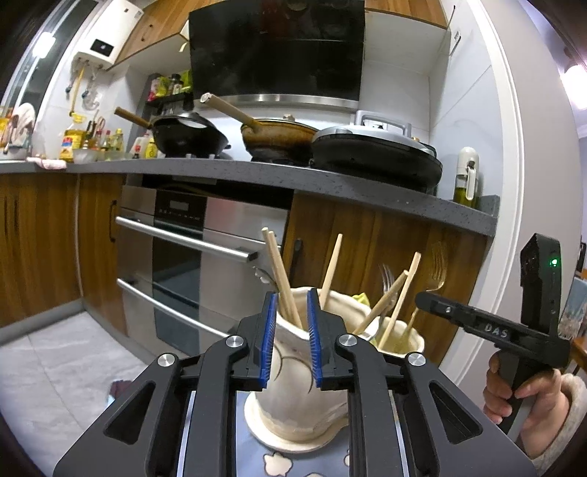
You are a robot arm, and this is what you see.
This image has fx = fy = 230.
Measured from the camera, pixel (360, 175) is 40.3 cm away.
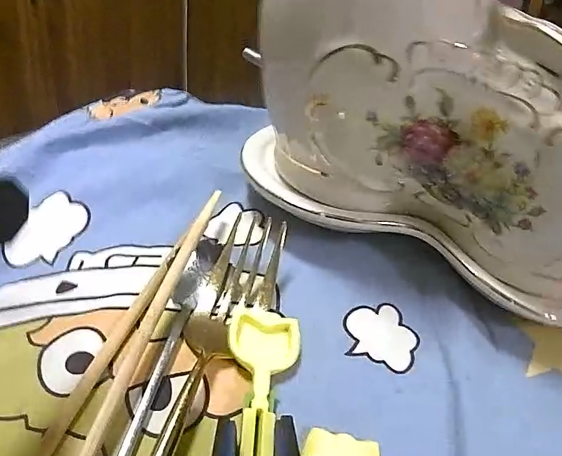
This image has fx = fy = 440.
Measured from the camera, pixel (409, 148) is 15.5 cm away.
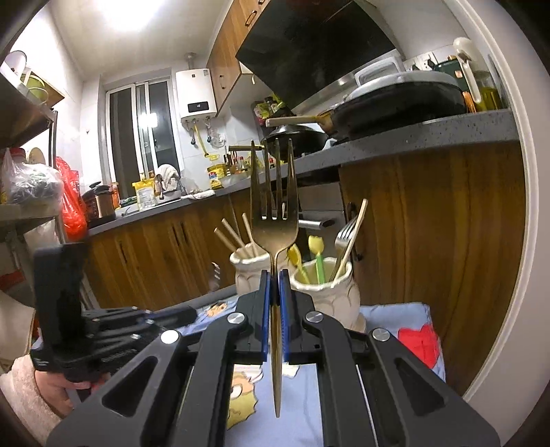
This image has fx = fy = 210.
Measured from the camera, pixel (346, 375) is 4.8 cm away.
